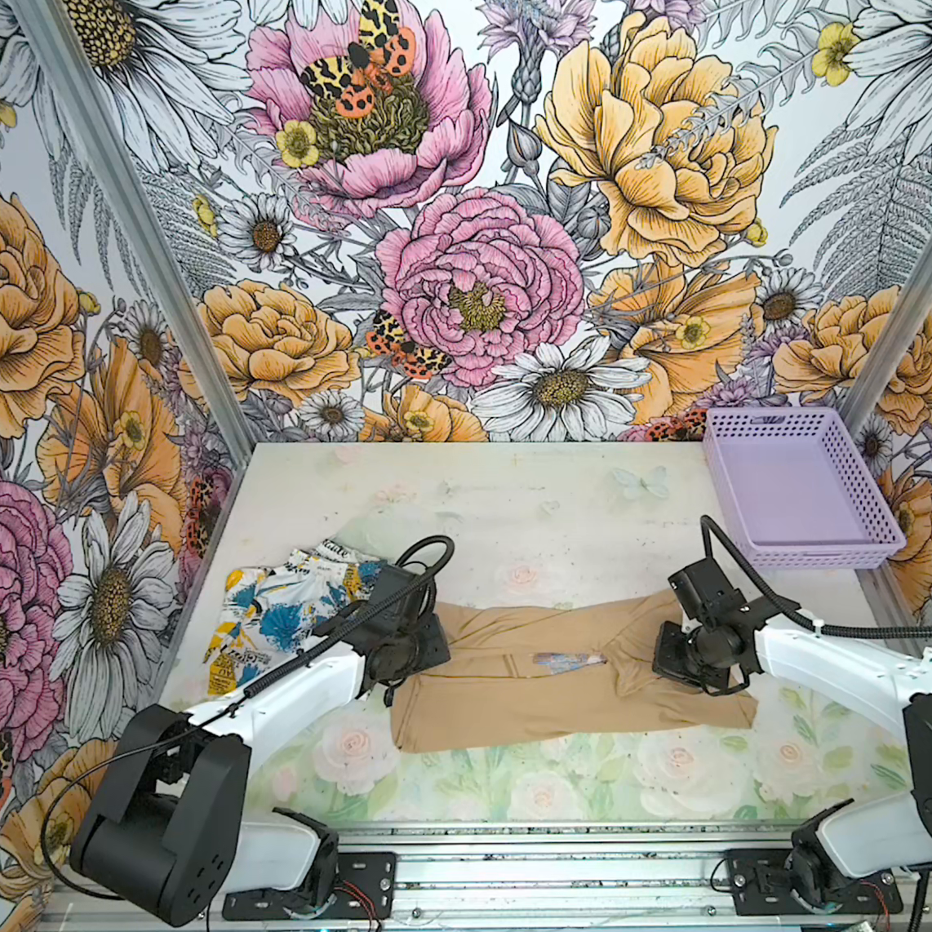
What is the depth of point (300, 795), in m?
0.82
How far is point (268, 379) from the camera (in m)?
1.15
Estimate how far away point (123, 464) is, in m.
0.89
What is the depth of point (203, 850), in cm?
42.7
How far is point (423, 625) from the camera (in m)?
0.82
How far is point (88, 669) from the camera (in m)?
0.82
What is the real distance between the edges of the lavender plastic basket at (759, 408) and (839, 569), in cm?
36.7
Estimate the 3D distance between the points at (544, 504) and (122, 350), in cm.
70.7
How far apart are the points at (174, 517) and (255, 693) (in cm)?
65.1
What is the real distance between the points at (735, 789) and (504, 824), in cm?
31.2
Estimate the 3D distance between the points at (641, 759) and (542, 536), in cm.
41.1
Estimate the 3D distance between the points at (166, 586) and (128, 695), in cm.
17.9
